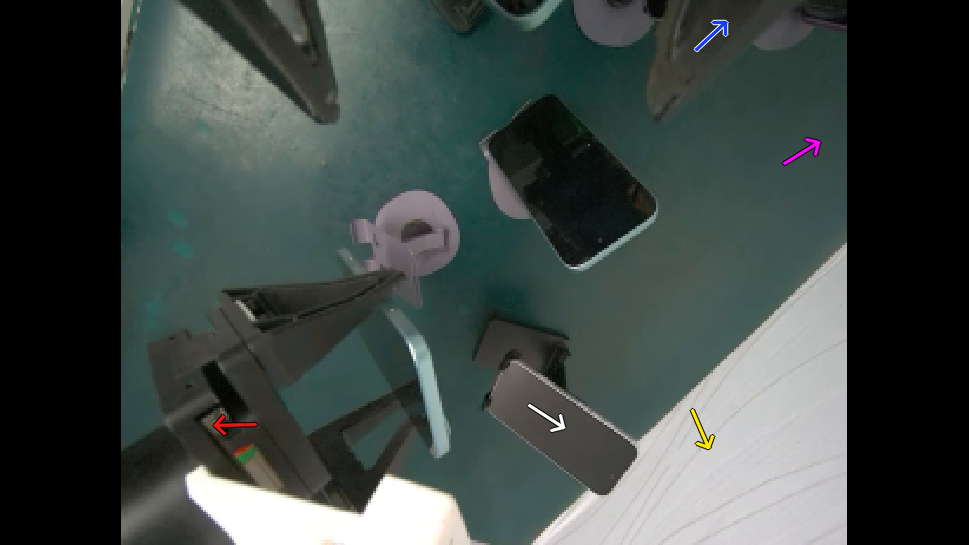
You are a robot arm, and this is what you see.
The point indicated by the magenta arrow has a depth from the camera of 37 cm.
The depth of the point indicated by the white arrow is 33 cm.
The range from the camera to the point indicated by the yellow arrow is 46 cm.
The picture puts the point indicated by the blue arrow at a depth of 7 cm.
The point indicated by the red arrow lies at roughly 11 cm from the camera.
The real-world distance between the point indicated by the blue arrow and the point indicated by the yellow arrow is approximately 56 cm.
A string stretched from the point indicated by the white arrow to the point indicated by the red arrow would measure 29 cm.
